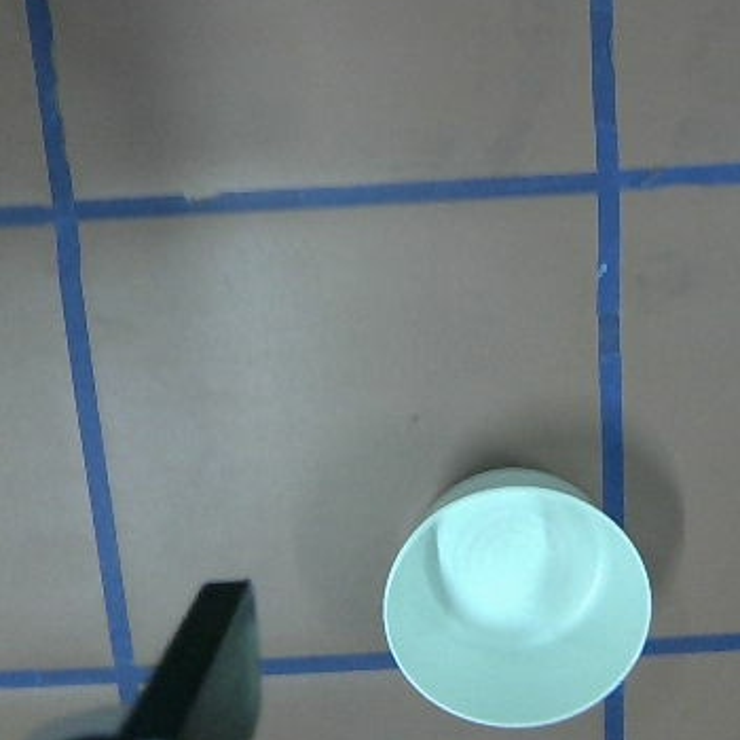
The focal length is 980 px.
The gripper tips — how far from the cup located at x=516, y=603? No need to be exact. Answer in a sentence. The cup located at x=516, y=603 lies roughly 348 mm from the fingertips.
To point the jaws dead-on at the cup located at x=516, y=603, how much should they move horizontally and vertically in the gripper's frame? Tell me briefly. You'd move 7 mm right and 156 mm down.
